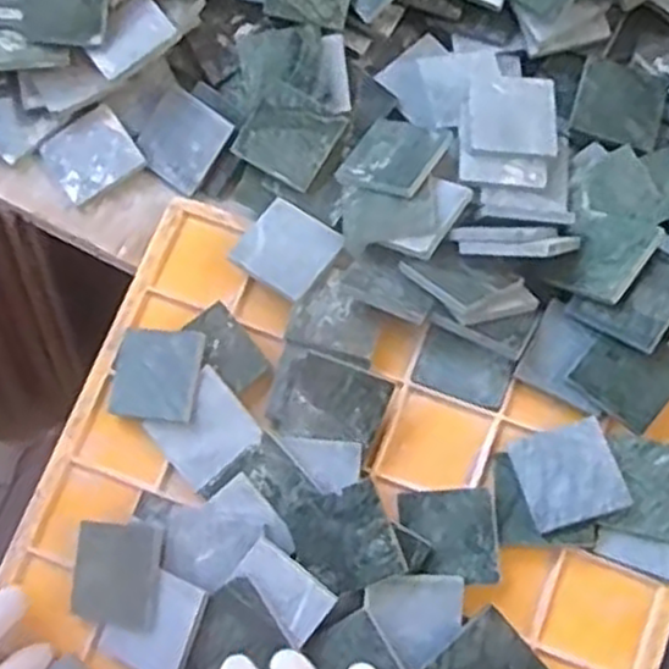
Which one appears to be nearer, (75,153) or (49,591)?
(49,591)

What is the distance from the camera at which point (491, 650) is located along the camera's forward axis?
0.438 metres

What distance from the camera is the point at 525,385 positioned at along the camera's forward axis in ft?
1.625

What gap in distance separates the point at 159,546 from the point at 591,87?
365 millimetres

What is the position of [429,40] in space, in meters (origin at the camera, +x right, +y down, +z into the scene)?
(0.057, -0.180, 0.572)

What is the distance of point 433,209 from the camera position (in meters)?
0.497

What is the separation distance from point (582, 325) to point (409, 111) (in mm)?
167

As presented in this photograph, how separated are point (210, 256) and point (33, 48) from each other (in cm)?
16.9

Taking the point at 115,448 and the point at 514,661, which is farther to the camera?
the point at 115,448

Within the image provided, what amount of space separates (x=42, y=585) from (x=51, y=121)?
286 mm

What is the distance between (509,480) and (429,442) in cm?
4.6

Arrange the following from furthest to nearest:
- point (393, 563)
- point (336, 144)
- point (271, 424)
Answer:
1. point (336, 144)
2. point (271, 424)
3. point (393, 563)

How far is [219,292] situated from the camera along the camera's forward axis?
52.7 cm

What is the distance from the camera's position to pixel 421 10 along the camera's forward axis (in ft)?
1.885

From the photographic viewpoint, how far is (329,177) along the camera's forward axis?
53.3 centimetres

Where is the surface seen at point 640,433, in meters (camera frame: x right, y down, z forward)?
(0.156, 0.052, 0.473)

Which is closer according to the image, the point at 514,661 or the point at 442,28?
the point at 514,661

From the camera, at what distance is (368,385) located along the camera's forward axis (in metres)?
0.474

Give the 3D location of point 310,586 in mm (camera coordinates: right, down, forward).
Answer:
(-12, 124, 437)

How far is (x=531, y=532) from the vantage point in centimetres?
46.1

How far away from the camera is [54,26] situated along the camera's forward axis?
0.542 meters

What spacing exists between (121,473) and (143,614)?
0.285 feet

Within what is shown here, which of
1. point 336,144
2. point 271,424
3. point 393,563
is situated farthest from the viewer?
point 336,144
